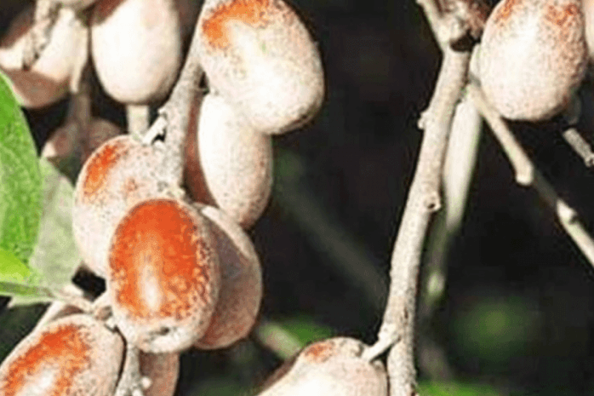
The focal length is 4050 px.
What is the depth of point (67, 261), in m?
0.495
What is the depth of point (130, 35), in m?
0.492
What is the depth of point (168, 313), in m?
0.428
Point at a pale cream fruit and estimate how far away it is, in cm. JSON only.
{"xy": [163, 275], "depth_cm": 42.8}
